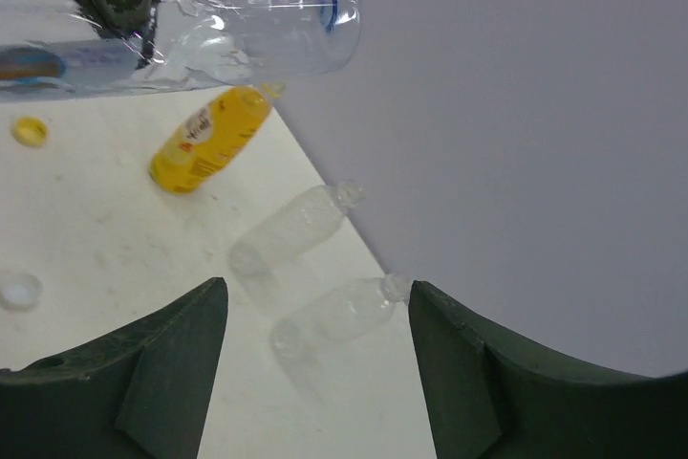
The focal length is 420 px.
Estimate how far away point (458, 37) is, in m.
0.636
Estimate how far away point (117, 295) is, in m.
0.432
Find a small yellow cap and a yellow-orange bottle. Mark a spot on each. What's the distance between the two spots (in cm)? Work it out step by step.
Small yellow cap: pixel (31, 131), depth ≈ 44.0 cm
Yellow-orange bottle: pixel (207, 141), depth ≈ 47.8 cm
Offset across the image ≈ 18.0 cm
Depth offset = 47.8 − 44.0 = 3.8 cm
Distance = √(offset across the image² + depth offset²) = √(18.0² + 3.8²) = 18.4 cm
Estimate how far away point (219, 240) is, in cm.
56.6
